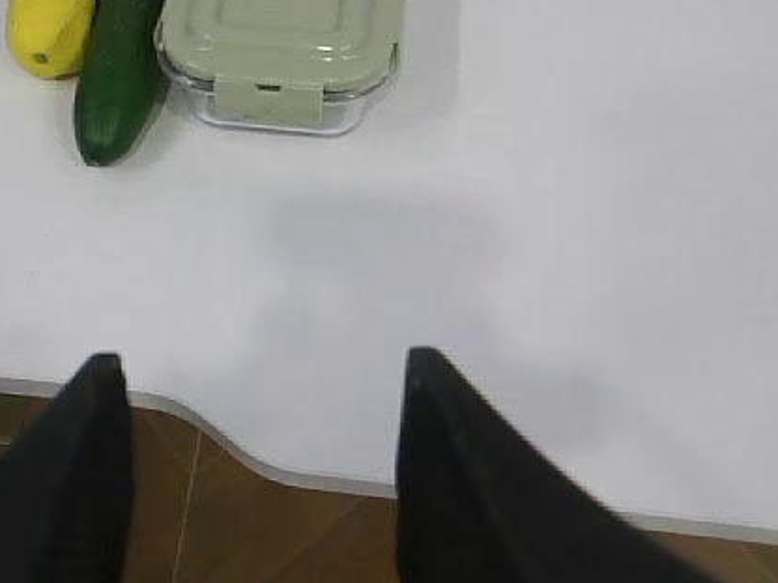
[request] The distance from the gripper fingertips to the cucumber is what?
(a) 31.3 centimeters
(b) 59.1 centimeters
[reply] (a)
